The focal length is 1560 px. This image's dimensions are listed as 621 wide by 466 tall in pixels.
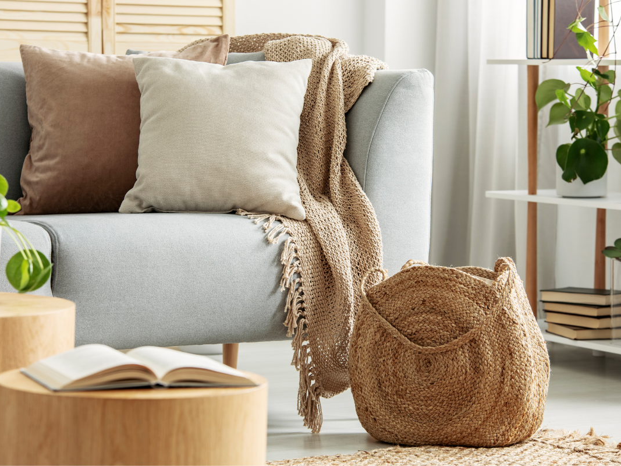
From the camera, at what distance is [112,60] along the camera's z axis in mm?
3842

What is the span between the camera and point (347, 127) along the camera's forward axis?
3.74 m

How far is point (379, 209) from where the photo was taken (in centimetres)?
357

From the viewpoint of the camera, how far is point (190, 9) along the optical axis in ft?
20.4

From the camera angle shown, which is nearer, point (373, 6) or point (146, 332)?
point (146, 332)

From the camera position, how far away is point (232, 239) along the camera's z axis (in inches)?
124

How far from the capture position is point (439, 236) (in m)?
6.34

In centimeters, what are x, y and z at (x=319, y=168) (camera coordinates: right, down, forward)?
(2, -15, 369)

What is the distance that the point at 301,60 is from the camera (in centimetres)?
379

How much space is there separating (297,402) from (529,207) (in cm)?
169

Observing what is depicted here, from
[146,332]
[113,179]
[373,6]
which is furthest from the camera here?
[373,6]

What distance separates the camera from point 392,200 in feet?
11.8

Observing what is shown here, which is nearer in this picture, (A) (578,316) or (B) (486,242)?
(A) (578,316)

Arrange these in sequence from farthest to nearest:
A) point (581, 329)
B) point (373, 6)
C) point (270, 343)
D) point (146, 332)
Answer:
1. point (373, 6)
2. point (270, 343)
3. point (581, 329)
4. point (146, 332)

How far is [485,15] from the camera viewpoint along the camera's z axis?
6.02 m

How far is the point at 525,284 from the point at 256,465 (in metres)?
3.85

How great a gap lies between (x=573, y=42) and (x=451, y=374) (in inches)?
84.6

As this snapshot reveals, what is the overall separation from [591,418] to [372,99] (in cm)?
89

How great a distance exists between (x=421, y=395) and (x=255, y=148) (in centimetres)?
74

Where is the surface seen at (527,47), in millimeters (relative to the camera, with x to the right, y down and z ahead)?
(687, -588, 4959)

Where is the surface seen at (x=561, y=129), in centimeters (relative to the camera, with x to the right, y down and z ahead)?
(87, -36, 541)

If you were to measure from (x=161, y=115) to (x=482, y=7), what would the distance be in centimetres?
280

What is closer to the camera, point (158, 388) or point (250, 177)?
point (158, 388)
